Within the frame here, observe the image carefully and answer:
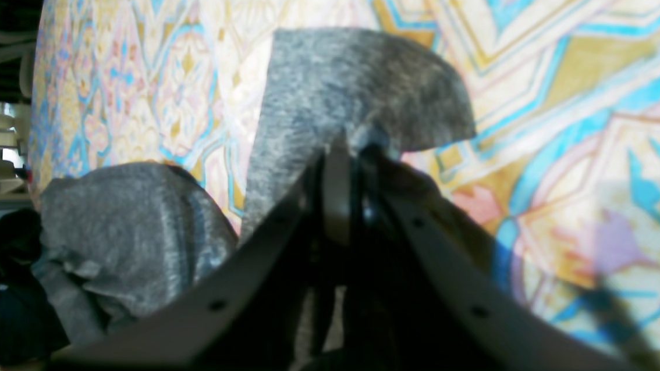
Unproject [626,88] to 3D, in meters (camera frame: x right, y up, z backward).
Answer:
(0.066, 0.022, -0.067)

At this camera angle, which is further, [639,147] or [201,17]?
[201,17]

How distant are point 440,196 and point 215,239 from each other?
4.36 inches

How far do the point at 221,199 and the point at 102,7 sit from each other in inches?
10.62

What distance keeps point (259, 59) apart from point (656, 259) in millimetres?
156

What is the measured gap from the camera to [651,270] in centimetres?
6.5

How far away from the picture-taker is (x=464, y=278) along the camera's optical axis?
0.06 meters

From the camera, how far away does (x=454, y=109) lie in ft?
0.29

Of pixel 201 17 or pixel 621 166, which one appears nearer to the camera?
pixel 621 166

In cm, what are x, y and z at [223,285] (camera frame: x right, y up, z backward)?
(-2.1, -2.0, -6.4)

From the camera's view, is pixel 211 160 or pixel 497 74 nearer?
pixel 497 74

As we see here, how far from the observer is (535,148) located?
7.9 cm

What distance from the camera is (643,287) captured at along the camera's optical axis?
0.07 meters

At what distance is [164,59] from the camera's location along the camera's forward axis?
8.78 inches

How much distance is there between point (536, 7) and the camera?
0.08m

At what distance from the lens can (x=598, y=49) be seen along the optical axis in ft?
0.23

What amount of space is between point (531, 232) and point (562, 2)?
57 millimetres
